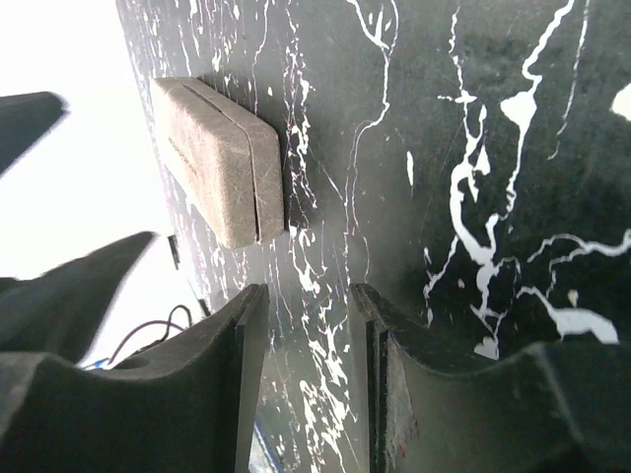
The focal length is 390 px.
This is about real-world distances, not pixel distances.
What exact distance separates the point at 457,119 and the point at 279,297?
0.666 feet

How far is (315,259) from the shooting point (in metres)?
0.203

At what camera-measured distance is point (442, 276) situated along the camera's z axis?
0.121 metres

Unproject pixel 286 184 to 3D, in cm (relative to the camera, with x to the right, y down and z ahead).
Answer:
(-1.6, -3.0, 20.8)

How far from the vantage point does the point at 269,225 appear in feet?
0.709

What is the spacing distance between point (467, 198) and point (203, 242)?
43.2cm

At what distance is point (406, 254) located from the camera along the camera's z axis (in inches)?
5.27

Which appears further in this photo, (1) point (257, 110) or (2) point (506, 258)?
(1) point (257, 110)

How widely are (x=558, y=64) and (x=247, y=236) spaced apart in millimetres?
165

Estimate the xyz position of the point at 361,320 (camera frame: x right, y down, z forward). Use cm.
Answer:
(1.5, 2.7, 13.0)

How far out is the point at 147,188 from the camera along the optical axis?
29.84 inches

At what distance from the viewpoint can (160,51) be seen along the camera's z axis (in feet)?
1.278

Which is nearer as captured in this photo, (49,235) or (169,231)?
(49,235)

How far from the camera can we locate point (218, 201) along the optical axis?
20.0 centimetres

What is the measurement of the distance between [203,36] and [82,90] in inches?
19.21

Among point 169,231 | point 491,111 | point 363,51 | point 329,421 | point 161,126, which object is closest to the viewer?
point 491,111

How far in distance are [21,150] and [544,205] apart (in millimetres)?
239

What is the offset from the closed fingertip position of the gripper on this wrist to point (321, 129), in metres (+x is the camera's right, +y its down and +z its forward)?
(0.010, -0.062, 0.010)

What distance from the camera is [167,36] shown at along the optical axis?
1.136ft

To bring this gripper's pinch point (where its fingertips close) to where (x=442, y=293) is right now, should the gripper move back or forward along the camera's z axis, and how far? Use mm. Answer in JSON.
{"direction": "back", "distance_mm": 26}

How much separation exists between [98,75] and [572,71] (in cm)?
72.1

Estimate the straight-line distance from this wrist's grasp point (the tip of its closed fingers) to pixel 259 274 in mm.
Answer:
161

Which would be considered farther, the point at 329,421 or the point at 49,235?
the point at 49,235

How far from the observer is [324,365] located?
0.237 m

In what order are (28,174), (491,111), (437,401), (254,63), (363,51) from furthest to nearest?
(28,174)
(254,63)
(363,51)
(491,111)
(437,401)

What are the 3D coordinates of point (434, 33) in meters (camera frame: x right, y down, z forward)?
(0.030, -0.052, 0.097)

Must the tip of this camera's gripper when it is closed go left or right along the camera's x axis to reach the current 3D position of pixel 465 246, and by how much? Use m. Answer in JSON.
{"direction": "right", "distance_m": 0.050}
